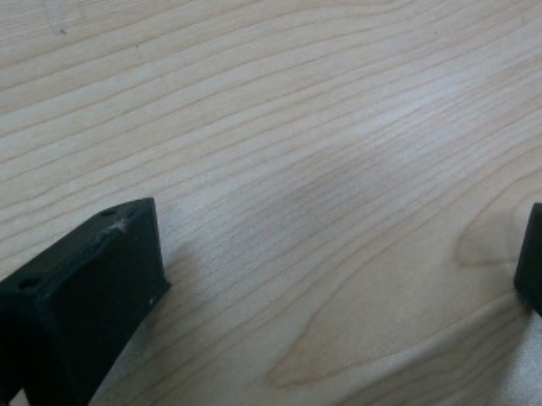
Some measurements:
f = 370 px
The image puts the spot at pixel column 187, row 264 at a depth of 11 centimetres.
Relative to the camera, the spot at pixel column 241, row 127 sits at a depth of 12 centimetres.
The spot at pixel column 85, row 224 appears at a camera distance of 8 centimetres.
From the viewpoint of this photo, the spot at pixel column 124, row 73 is 13 centimetres away.
